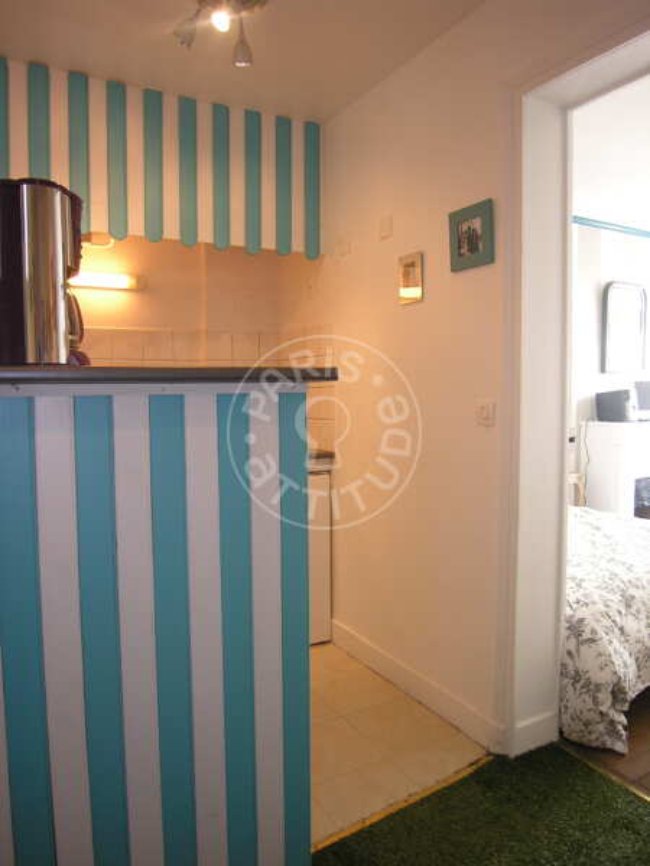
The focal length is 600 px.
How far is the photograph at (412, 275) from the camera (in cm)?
228.4
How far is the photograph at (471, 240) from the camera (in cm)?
200.1
